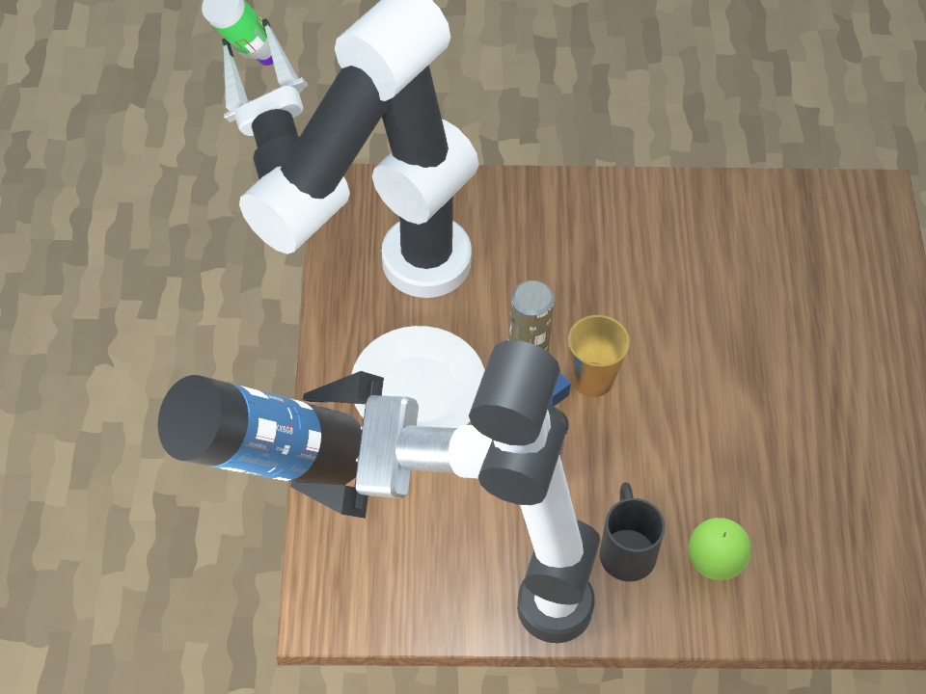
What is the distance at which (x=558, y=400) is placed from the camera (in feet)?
6.529

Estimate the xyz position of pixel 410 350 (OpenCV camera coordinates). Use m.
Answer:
(-0.069, 0.004, 2.029)

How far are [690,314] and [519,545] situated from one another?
412 millimetres

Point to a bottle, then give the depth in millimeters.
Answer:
(258, 433), 1589 millimeters

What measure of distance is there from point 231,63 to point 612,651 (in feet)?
2.866

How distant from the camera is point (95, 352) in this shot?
9.265 feet

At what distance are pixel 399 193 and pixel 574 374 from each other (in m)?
0.319

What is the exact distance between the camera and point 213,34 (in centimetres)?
325.1

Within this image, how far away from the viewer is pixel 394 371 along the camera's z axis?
79.36 inches

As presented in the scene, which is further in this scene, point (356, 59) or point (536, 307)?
point (536, 307)

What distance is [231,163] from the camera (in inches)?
120.67

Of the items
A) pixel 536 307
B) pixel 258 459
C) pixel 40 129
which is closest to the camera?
pixel 258 459

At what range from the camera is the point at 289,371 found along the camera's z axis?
2.807 m

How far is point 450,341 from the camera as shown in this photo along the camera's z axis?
2.026m

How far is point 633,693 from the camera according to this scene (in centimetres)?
249.0

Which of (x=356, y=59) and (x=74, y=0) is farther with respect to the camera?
(x=74, y=0)

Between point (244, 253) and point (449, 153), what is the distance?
1108 mm

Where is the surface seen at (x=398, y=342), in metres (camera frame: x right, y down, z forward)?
(-0.084, -0.006, 2.028)
